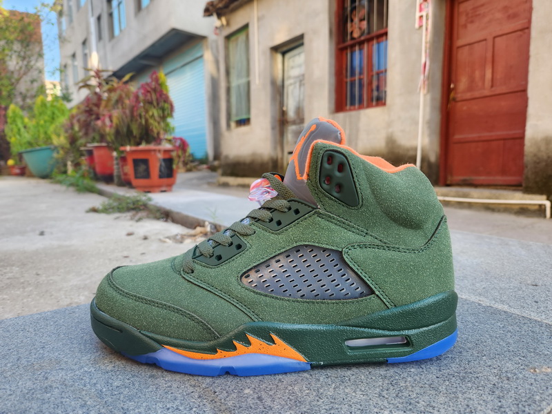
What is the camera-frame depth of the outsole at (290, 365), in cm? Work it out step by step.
Edge pixels: (136, 361), (453, 344)
True size across the view ~ 27.4 cm
Size in the image = sqrt((453 - 136)**2 + (361 - 344)**2) = 317 px
Focal length ~ 370 px
Depth = focal length * true size / size in the image = 370 * 27.4 / 317 = 32.0 cm
